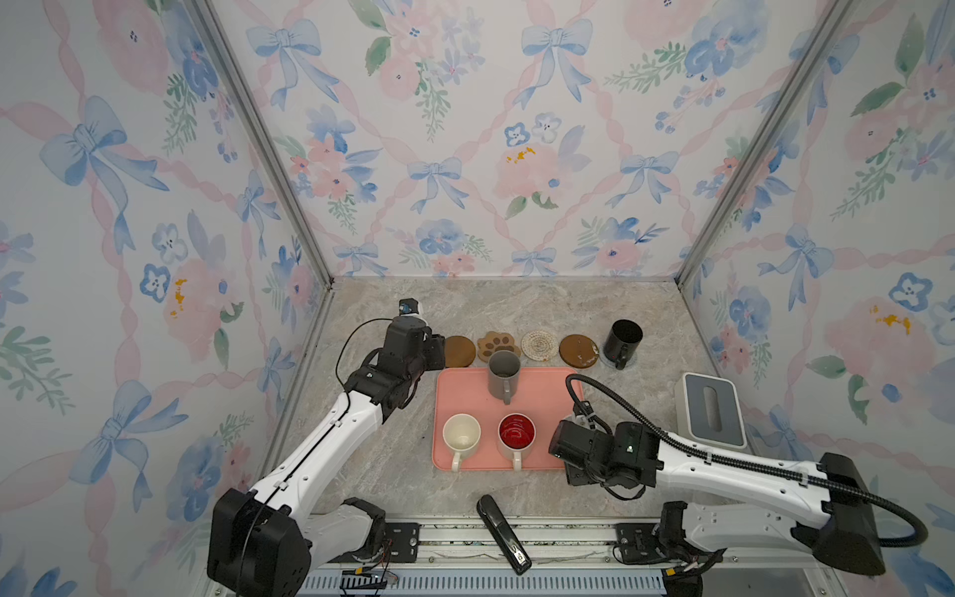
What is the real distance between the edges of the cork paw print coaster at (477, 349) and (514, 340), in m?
0.108
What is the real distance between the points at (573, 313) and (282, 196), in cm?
88.0
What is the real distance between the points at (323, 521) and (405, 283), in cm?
78.3
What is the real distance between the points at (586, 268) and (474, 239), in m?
0.387
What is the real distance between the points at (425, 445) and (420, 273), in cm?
58.7
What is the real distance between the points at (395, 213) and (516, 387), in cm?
60.0
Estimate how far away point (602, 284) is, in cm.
122.4
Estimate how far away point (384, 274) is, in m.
1.259
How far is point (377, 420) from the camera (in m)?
0.542
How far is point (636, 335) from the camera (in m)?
0.980
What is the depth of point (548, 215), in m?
1.085
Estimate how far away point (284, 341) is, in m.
0.991
